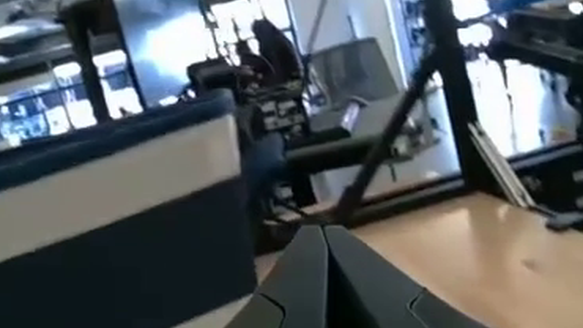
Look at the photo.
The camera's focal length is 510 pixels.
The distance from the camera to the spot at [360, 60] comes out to 2666 millimeters.
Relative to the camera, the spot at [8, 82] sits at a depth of 4265 millimeters.
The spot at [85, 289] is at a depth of 231 millimeters.
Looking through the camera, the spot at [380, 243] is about 700 millimeters away.
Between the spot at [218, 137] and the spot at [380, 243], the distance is 498 millimeters.
